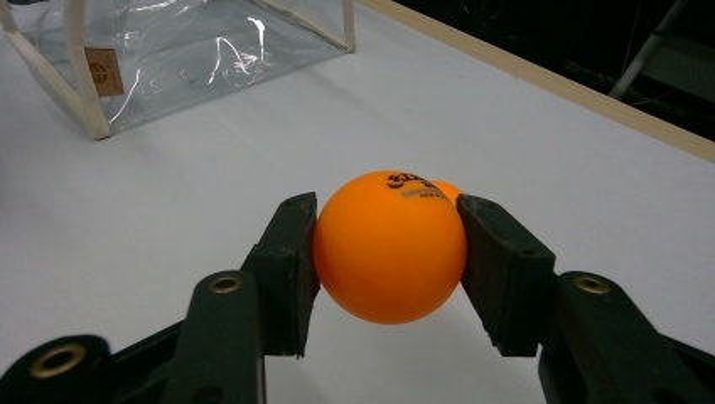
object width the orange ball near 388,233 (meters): 0.036
